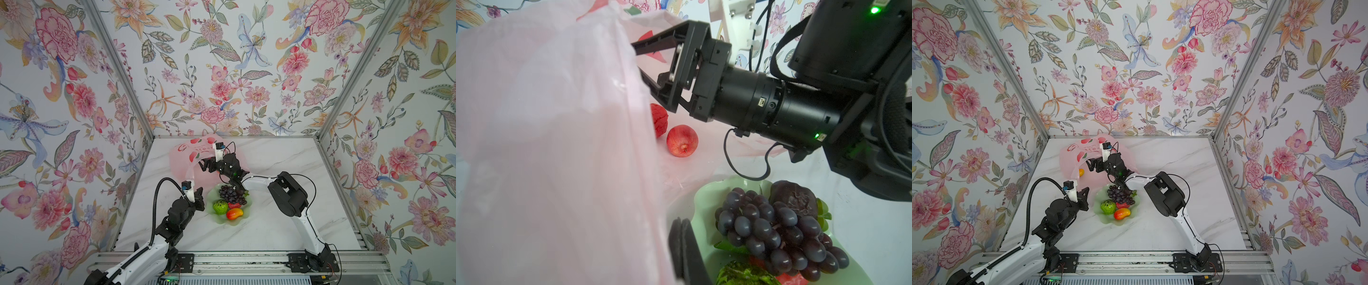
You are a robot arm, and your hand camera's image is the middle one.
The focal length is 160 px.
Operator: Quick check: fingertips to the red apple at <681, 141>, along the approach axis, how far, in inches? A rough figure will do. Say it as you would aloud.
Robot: eight inches
